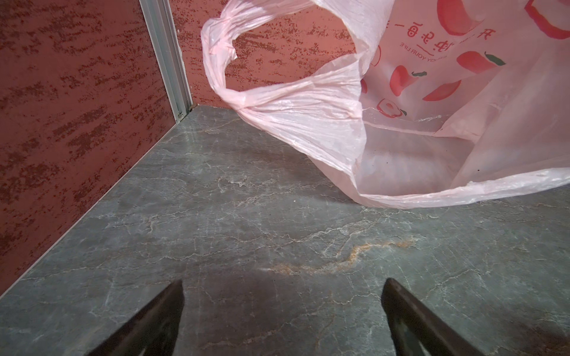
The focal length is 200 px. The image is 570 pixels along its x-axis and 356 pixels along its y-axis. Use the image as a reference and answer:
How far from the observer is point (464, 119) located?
362 mm

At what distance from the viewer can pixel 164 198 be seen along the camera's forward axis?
25.2 cm

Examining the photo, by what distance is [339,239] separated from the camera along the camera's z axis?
22.7 centimetres

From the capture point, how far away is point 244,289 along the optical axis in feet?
0.60

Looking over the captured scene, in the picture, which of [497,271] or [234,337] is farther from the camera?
[497,271]

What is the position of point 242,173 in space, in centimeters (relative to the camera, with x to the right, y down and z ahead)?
(-5.9, -0.4, 29.3)

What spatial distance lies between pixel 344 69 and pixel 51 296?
28.4 centimetres

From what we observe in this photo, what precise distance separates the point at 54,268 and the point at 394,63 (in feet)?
1.61

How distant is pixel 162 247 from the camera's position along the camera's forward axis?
20.7 cm

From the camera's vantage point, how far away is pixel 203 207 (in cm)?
24.6

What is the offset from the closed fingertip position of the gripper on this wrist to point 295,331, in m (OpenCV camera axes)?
(0.011, 0.068, 0.070)

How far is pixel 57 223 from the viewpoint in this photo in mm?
254

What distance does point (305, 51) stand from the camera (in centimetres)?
37.0

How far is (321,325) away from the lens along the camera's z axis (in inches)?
6.64

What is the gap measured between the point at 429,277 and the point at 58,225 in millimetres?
440

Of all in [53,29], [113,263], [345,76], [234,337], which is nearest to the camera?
[345,76]

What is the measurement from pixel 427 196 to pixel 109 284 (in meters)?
0.27

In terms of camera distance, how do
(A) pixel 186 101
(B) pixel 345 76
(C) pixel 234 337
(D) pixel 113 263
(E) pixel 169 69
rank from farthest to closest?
(A) pixel 186 101 > (E) pixel 169 69 > (D) pixel 113 263 > (C) pixel 234 337 > (B) pixel 345 76

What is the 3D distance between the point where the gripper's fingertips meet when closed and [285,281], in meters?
0.11

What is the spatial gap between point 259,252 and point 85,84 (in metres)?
0.31

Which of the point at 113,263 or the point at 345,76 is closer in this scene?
the point at 345,76

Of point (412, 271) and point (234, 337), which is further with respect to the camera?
point (412, 271)

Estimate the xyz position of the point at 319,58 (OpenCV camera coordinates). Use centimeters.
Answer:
(6.9, -20.7, 37.4)

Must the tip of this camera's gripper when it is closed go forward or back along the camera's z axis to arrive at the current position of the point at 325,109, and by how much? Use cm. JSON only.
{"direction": "forward", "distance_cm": 3.0}

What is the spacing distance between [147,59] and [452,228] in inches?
21.06

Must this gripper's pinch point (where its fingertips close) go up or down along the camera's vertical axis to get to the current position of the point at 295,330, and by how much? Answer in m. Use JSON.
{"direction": "down", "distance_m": 0.068}

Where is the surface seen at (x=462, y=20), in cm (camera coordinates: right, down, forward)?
(20.6, -16.8, 22.9)
